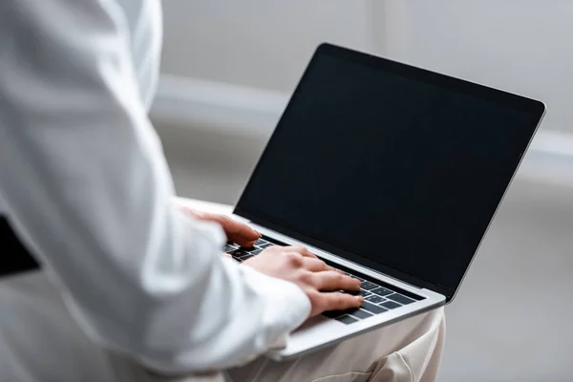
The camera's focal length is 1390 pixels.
the laptop keyboard z-depth = 1.37 m.
the laptop located at (383,184) z-depth = 1.45 m.
distance between the laptop keyboard located at (368,286) and the laptop located at (383,184) = 0.13 m.
nearest pick (pixel (256,218), the shirt cuff located at (281,304)) = The shirt cuff located at (281,304).
